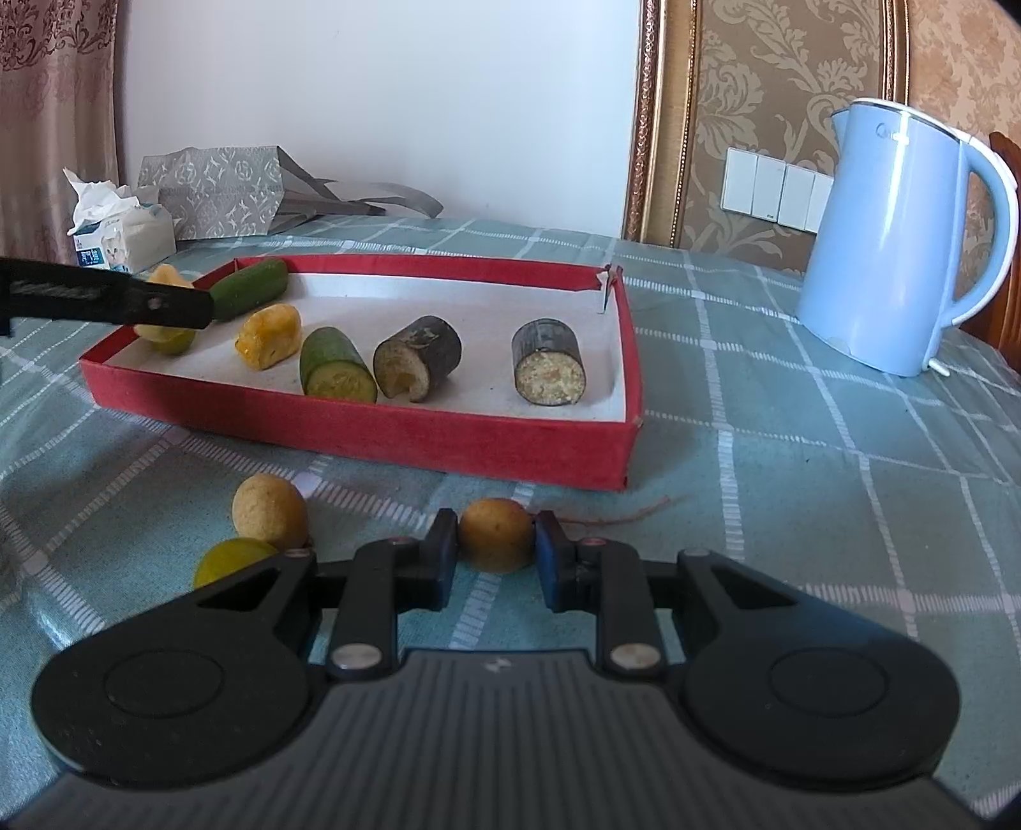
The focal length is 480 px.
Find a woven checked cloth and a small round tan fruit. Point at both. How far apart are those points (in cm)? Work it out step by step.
Woven checked cloth: pixel (852, 482), depth ≈ 19.7 cm
Small round tan fruit: pixel (494, 528), depth ≈ 13.2 cm
Difference across the image ≈ 18.9 cm
Depth difference = 19.7 − 13.2 = 6.5 cm
Total distance = √(difference across the image² + depth difference²) = √(18.9² + 6.5²) = 20.0 cm
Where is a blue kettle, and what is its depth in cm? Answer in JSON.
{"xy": [877, 292], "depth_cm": 29.6}
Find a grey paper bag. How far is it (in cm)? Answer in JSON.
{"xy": [217, 191], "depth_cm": 50.8}
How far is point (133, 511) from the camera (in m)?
0.165
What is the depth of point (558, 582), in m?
0.094
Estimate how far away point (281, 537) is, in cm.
15.0
